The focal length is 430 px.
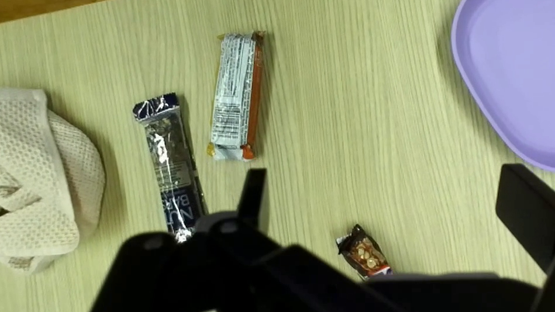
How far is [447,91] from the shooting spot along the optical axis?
37.6 centimetres

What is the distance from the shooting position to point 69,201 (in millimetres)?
400

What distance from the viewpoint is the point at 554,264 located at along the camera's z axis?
3.48 inches

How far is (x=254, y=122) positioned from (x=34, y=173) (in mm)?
203

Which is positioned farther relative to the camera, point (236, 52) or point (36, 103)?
point (36, 103)

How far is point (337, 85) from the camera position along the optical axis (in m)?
0.398

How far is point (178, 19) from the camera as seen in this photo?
429 mm

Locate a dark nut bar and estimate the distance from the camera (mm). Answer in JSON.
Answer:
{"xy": [171, 163], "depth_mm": 415}

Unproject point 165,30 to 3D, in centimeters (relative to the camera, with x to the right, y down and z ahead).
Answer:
(-11.1, -12.7, 43.2)

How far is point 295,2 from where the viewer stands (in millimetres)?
404

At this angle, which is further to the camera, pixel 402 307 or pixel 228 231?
pixel 228 231

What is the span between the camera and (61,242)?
41.0 cm

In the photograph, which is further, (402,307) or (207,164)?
(207,164)

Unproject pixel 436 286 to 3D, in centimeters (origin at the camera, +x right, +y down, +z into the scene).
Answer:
(3.5, 2.9, 9.3)

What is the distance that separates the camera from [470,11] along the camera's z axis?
14.12 inches

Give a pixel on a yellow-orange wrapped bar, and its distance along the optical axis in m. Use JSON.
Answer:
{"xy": [235, 94], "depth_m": 0.391}

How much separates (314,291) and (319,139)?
32.3cm

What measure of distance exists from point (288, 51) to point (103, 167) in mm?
218

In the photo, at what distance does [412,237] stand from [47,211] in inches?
13.25

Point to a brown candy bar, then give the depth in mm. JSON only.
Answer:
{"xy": [364, 253], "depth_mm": 381}
